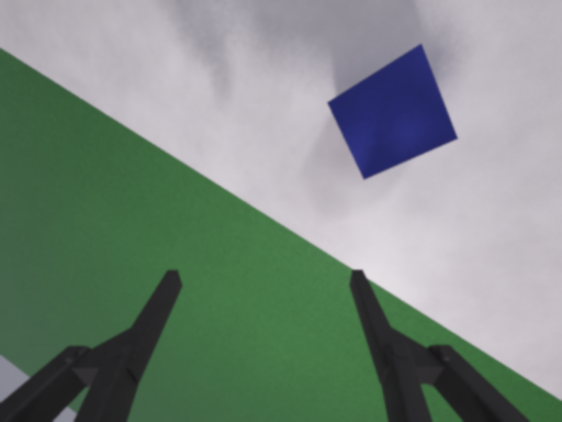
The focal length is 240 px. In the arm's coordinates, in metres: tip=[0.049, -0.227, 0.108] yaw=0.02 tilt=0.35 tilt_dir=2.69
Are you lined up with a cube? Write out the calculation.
Cube: at (393, 114)
Spot straight below the gripper: (306, 211)
Offset right in the image: about 0.049 m
Offset up in the image: about 0.073 m
Image right, in the arm's axes = (cos(yaw), sin(yaw)) = (cos(0.02), sin(0.02)) = (1.000, 0.020)
Image up, in the arm's axes = (-sin(yaw), cos(yaw)) = (-0.020, 1.000)
Move = offset right * image right + offset up * image up = 0.049 * (1.000, 0.020) + 0.073 * (-0.020, 1.000) = (0.048, 0.074) m
New position = tip + move = (0.049, -0.227) + (0.048, 0.074) = (0.097, -0.153) m
Distance to move = sqrt(0.048^2 + 0.074^2) = 0.088 m
Lined up (within 0.02 m)? 0.088 >= 0.02, so no
